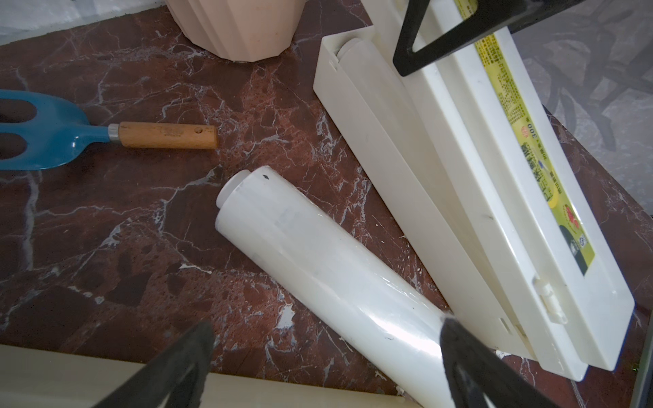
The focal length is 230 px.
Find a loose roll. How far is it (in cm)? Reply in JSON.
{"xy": [318, 261], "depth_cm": 17.3}
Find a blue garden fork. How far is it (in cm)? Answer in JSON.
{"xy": [70, 134], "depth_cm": 19.5}
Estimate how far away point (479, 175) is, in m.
0.161
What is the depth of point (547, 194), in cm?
16.5
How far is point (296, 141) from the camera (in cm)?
27.2
